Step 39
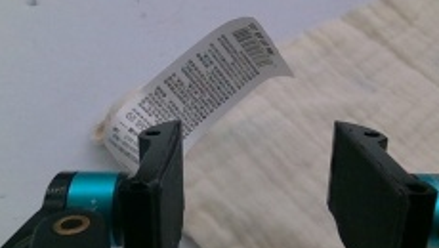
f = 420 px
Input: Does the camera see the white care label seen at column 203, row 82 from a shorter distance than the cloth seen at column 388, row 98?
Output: Yes.
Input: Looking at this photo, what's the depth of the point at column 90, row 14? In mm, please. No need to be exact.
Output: 215
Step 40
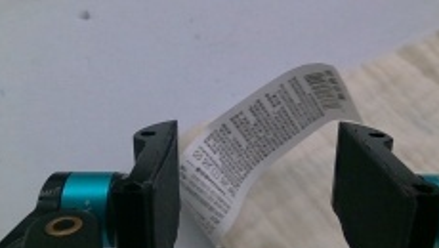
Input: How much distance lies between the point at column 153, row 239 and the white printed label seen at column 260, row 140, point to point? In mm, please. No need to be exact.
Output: 89
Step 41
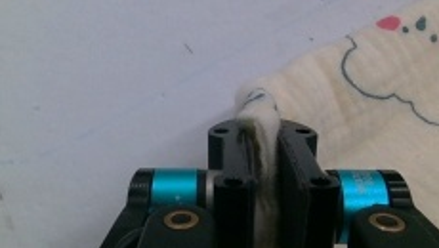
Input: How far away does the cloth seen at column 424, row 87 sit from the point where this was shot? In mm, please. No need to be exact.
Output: 144
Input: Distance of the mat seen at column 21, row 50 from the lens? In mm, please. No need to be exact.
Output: 158
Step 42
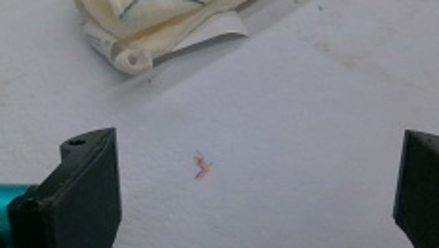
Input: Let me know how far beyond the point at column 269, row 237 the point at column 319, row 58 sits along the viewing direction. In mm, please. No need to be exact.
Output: 58
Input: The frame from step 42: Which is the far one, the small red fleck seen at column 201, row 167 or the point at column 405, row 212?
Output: small red fleck seen at column 201, row 167
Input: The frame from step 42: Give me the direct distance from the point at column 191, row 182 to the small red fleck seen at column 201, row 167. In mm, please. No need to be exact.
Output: 8
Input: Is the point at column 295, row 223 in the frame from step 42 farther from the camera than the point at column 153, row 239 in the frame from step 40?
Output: Yes.
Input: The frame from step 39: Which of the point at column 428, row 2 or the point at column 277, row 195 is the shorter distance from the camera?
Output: point at column 277, row 195
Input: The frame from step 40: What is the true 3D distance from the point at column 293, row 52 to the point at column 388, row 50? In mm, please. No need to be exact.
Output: 53
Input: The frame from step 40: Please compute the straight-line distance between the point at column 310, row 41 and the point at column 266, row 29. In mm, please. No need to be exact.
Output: 24
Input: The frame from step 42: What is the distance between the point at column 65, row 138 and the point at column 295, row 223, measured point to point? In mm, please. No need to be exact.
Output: 102
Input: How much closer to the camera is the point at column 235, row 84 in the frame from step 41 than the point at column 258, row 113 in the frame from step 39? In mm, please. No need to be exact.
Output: 30
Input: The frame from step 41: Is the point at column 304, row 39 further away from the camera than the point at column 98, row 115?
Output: Yes.
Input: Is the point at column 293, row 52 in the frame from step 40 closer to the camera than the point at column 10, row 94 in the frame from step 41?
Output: No.
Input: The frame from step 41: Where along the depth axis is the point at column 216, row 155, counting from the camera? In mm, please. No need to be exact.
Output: 96
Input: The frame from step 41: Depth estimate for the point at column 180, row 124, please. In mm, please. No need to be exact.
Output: 144
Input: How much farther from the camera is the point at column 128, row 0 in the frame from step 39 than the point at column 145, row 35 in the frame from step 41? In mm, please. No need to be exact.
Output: 57
